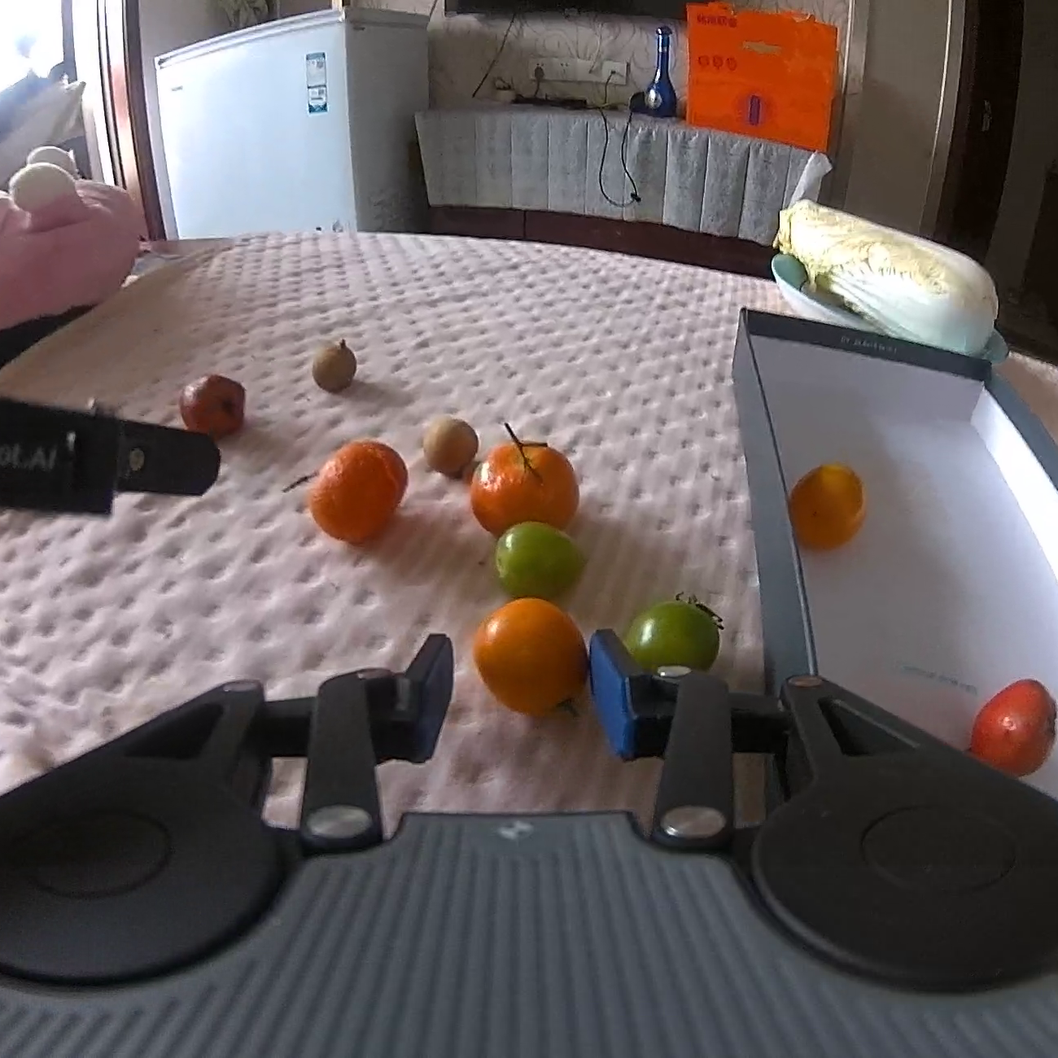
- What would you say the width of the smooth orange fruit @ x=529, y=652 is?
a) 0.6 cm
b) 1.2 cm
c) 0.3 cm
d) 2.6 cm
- d
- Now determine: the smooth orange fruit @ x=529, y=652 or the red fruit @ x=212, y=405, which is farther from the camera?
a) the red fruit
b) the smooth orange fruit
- a
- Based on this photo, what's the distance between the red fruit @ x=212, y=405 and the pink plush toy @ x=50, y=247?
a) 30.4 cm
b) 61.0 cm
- a
